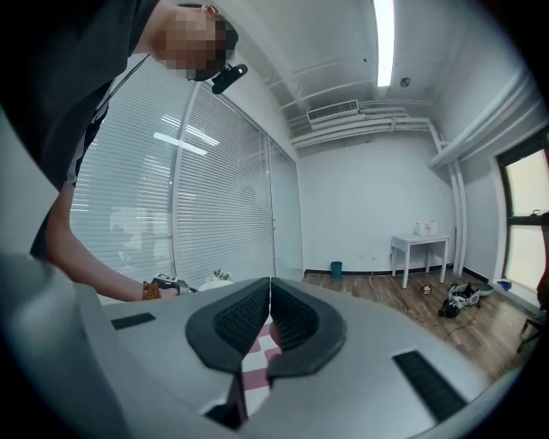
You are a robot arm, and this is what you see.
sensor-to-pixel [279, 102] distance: 1.93 metres
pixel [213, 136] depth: 0.84 metres
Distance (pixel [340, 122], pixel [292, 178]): 1.27 metres
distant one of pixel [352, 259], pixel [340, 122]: Pixel [352, 259]
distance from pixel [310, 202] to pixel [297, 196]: 0.34 metres
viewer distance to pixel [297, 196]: 2.26 metres
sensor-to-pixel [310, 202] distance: 2.41 metres
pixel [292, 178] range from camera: 2.16 metres
